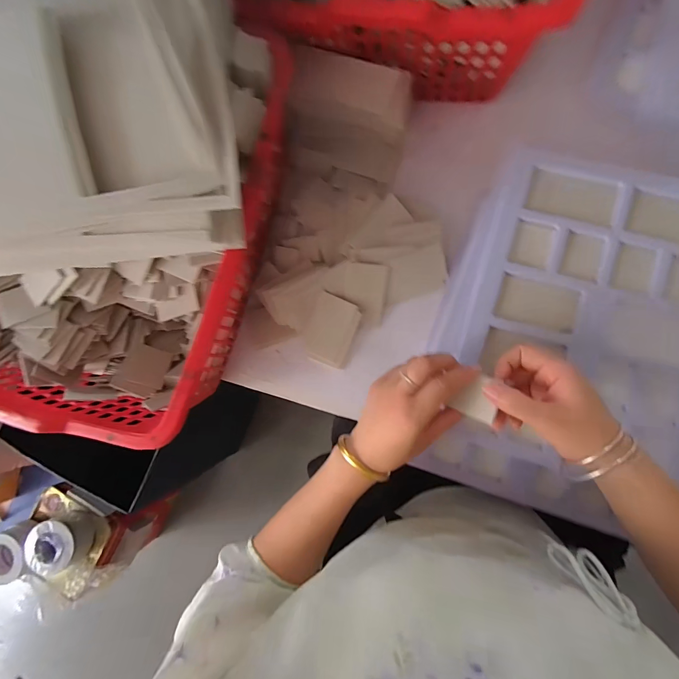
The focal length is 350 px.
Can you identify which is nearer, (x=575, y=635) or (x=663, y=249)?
(x=575, y=635)

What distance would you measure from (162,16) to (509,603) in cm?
53.1

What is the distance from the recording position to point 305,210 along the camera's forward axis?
0.511 metres

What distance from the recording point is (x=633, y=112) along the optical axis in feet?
1.473

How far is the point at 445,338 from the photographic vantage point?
1.440 ft

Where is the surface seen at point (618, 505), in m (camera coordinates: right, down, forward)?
(0.239, 0.141, 0.302)

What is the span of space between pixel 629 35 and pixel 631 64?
0.042m

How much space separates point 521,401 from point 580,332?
0.160m

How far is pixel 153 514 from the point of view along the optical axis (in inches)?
44.62

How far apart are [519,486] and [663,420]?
0.546 feet

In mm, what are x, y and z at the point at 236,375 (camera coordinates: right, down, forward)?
(-153, 53, 522)

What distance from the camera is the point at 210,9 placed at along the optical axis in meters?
0.317

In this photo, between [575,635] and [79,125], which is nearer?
[575,635]

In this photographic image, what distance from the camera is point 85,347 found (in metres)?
0.438

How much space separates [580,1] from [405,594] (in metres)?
0.542

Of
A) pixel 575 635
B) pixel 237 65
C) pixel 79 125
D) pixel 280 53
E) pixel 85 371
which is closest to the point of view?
pixel 575 635

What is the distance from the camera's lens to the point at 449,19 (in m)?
0.348

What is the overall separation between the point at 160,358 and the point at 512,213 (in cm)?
47.8

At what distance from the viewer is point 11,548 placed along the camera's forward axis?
927mm

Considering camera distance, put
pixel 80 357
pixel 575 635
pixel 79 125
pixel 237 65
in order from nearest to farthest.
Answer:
1. pixel 575 635
2. pixel 79 125
3. pixel 237 65
4. pixel 80 357

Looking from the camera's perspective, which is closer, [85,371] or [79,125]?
[79,125]

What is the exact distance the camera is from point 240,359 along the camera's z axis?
20.51 inches

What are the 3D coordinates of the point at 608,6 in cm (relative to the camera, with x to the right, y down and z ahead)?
(36.2, -44.8, 47.5)
